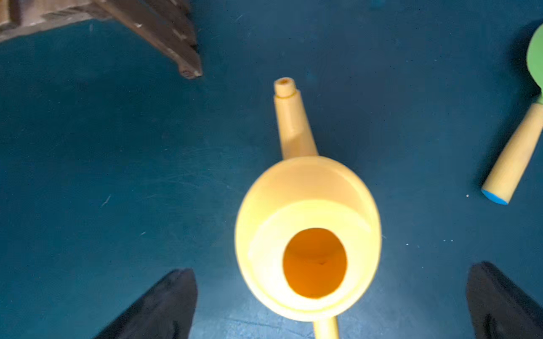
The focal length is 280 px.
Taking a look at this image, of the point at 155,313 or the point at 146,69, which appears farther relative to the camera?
the point at 146,69

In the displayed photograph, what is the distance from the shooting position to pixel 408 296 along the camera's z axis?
0.953ft

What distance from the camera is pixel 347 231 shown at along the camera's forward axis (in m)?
0.186

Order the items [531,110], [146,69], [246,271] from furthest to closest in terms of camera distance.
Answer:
[146,69]
[531,110]
[246,271]

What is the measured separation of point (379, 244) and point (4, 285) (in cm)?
38.7

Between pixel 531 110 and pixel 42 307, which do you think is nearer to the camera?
pixel 531 110

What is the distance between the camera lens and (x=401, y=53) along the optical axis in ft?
0.984

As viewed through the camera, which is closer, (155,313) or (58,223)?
(155,313)

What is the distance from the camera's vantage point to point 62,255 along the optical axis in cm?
35.2

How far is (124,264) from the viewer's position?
341mm

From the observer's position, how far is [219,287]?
0.325m

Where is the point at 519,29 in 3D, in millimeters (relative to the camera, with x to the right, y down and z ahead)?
(295, -154, 278)

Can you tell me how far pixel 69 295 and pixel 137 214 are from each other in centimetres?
9.8

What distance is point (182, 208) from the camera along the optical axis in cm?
33.4

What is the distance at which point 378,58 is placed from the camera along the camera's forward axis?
30.4 cm

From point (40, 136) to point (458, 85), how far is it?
47.8 cm

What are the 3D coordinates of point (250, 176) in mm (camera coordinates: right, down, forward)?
(-20, 5, 324)

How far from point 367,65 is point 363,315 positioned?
0.826 ft

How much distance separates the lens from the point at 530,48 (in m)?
0.252

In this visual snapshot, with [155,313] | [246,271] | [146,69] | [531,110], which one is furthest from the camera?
[146,69]

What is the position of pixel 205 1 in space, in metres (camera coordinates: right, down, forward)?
(-0.080, -0.192, 0.340)

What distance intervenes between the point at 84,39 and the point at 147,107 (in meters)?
0.113

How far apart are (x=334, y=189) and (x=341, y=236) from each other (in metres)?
0.028
